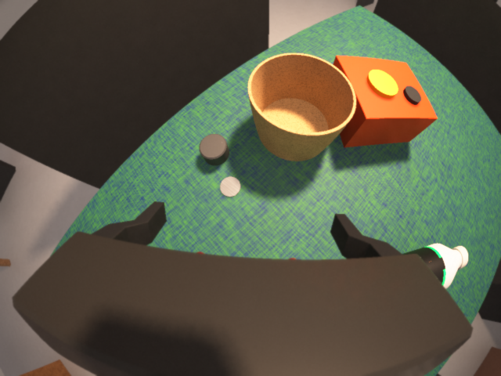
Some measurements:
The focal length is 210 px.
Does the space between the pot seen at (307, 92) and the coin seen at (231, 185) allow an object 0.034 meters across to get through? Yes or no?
yes
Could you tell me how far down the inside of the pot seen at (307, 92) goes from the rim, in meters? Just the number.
0.071
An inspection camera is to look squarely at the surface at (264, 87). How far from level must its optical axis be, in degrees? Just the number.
5
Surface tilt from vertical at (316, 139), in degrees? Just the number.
2
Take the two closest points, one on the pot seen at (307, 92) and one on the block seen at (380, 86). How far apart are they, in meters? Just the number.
0.006
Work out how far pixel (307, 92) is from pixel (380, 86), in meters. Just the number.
0.093
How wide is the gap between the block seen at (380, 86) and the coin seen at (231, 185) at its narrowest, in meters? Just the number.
0.135
